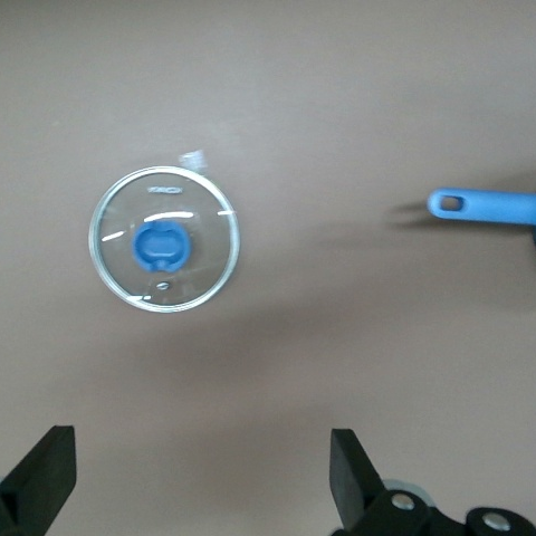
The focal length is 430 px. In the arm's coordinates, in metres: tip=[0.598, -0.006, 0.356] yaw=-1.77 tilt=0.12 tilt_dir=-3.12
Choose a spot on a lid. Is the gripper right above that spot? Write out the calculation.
Lid: at (164, 239)
Where the gripper would land: (216, 263)
Gap right in the picture ≈ -0.055 m
Gap up in the picture ≈ 0.036 m
Picture right, in the arm's axes = (cos(yaw), sin(yaw)) = (cos(-1.77), sin(-1.77)) = (-0.198, -0.980)
Picture up, in the arm's axes = (-sin(yaw), cos(yaw)) = (0.980, -0.198)
Move = gap right × picture right + gap up × picture up = -0.055 × (-0.198, -0.980) + 0.036 × (0.980, -0.198) = (0.046, 0.047) m
New position = tip + move = (0.598, -0.006) + (0.046, 0.047) = (0.644, 0.041) m
Distance to move = √(0.046² + 0.047²) = 0.066 m
Lined up (within 0.02 m)? 0.066 ≥ 0.02, so no
